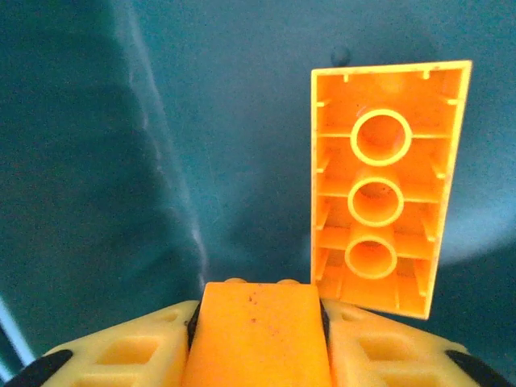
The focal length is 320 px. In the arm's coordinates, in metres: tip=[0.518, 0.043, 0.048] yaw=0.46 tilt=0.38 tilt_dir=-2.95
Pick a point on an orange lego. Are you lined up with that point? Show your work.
Orange lego: at (398, 175)
Going straight down, the gripper lands at: (288, 265)
Gap right in the picture ≈ 0.033 m
Gap up in the picture ≈ 0.042 m
Picture right, in the arm's axes = (cos(yaw), sin(yaw)) = (cos(0.46), sin(0.46)) = (0.896, 0.444)
Picture up, in the arm's axes = (-sin(yaw), cos(yaw)) = (-0.444, 0.896)
Move = gap right × picture right + gap up × picture up = 0.033 × (0.896, 0.444) + 0.042 × (-0.444, 0.896) = (0.011, 0.052) m
Target = tip + move = (0.518, 0.043) + (0.011, 0.052) = (0.529, 0.095) m
Distance to move = √(0.011² + 0.052²) = 0.053 m
Lined up (within 0.02 m)? 0.053 ≥ 0.02, so no
